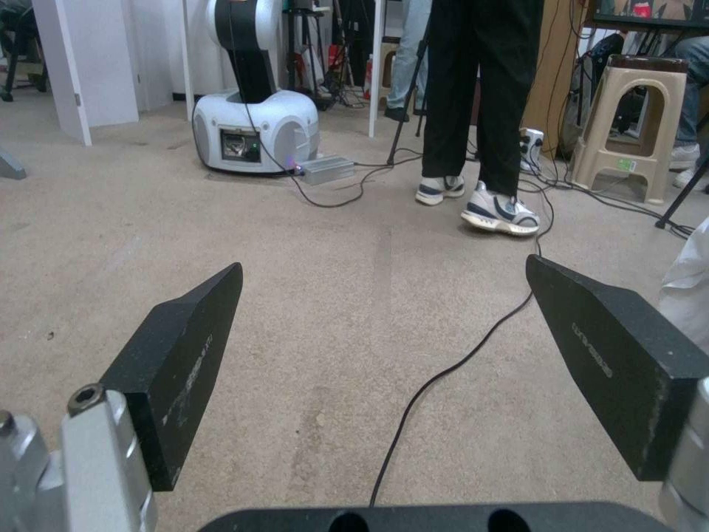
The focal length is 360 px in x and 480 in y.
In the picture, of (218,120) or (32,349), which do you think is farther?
(218,120)

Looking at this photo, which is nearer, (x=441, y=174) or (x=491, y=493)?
(x=491, y=493)

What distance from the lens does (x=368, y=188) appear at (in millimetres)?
1458

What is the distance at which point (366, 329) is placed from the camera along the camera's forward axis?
78.7cm

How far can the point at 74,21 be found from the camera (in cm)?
176.7

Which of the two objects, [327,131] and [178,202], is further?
[327,131]

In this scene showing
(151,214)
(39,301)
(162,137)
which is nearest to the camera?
(39,301)

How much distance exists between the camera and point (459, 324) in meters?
0.823

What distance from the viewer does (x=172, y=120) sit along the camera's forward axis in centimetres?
213.6

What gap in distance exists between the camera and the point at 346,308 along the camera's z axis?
0.843 metres

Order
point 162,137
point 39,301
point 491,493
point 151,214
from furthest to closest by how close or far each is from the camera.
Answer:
point 162,137 > point 151,214 > point 39,301 > point 491,493

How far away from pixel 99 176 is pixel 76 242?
495mm

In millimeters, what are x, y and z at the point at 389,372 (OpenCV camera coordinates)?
(68, 151, 699)

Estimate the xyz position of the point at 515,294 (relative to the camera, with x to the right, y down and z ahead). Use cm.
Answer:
(41.7, 5.2, 93.3)

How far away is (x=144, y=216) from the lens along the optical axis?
1144 millimetres

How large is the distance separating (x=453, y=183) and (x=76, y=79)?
169.8 cm

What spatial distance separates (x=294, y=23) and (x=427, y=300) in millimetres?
2337

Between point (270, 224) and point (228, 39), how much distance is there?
1.985ft

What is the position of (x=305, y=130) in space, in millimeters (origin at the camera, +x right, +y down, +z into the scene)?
(-208, -436, 1518)

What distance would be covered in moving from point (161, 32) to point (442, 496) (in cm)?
276.1

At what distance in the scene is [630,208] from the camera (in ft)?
4.733

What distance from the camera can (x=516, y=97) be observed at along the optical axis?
3.485 ft

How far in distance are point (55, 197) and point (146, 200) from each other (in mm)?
299
